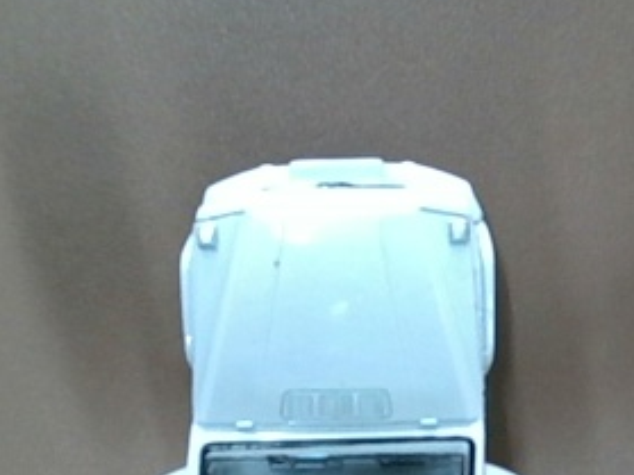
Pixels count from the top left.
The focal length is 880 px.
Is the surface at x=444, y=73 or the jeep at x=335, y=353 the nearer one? The jeep at x=335, y=353
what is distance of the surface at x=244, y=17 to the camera 16.5 cm
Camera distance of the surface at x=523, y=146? 16.2 cm
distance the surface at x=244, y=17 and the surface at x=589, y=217 7.3 cm
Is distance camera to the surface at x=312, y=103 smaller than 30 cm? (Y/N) Y
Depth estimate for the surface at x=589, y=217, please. 16.2 cm
